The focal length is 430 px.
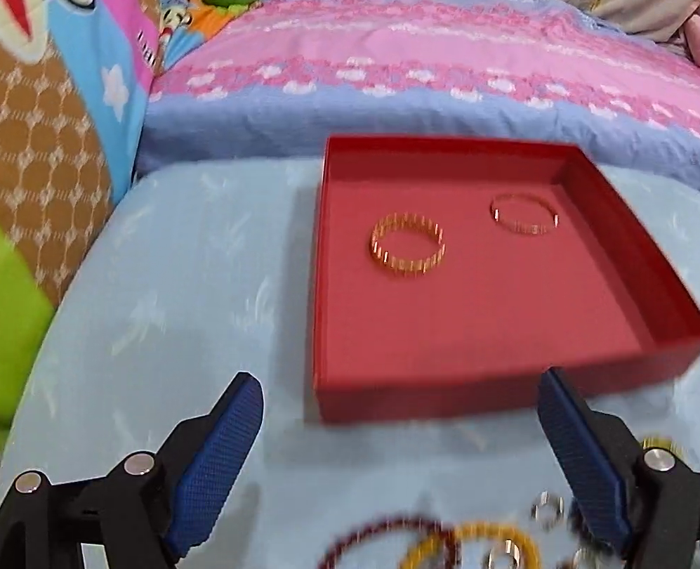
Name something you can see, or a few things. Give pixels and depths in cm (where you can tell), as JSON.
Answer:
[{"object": "thin gold bangle", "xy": [524, 213]}, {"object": "gold bracelet", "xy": [408, 245]}, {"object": "red tray", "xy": [467, 395], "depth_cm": 20.3}]

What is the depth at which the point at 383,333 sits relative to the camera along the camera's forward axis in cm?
27.0

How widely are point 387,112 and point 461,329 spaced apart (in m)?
0.273

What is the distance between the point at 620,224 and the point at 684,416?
163mm

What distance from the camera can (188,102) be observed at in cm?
44.5

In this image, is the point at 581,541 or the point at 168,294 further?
the point at 168,294

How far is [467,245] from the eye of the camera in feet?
1.077

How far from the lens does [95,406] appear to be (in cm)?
23.0

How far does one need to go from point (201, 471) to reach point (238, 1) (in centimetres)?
93.3

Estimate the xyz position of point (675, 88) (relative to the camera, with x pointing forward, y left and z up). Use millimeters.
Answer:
(614, -641, 387)

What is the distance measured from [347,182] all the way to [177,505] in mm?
342

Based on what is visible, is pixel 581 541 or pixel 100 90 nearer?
pixel 581 541

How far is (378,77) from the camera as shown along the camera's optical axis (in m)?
0.489

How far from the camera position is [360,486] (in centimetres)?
20.5

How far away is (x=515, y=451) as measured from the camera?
21.3 cm

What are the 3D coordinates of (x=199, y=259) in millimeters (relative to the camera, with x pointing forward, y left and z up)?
(321, 117, 18)

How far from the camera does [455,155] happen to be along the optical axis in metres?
0.366

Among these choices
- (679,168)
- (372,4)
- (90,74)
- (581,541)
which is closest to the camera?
(581,541)
